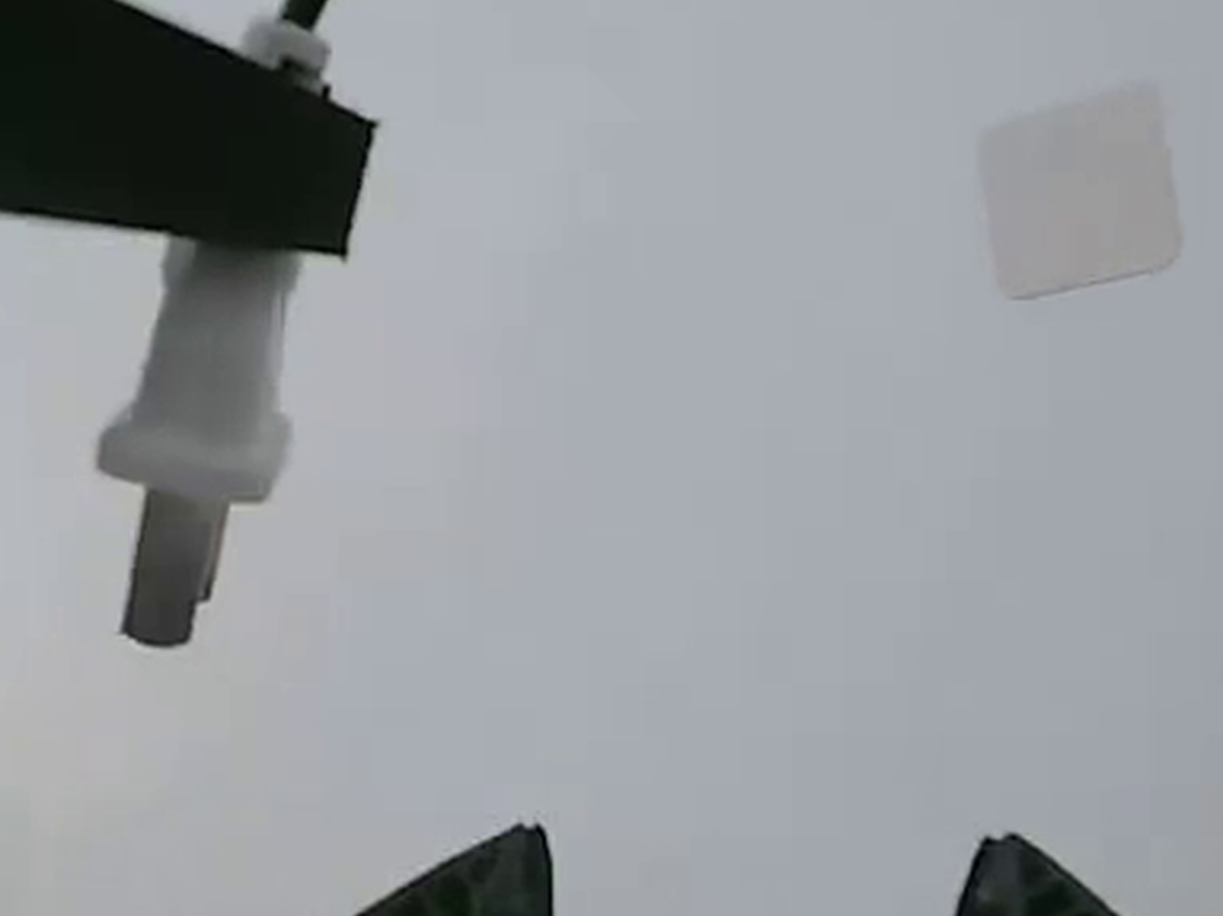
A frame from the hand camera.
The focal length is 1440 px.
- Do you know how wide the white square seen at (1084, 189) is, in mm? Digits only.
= 54
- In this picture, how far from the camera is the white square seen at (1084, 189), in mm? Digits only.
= 431
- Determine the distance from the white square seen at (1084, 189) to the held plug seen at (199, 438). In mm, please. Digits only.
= 371
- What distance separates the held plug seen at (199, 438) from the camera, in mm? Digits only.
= 113
